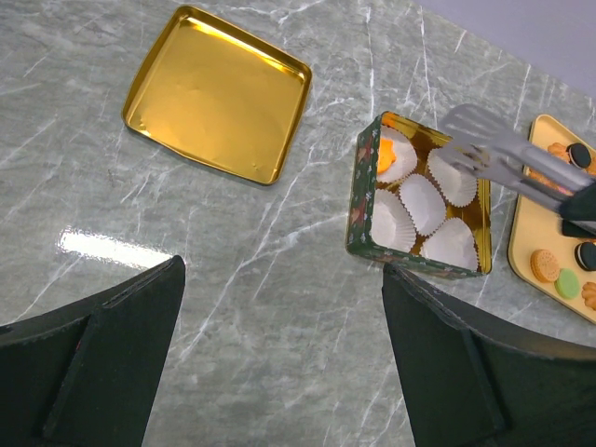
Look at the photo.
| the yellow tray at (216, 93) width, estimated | 18.2 centimetres. |
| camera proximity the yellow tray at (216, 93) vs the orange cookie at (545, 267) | The yellow tray. |
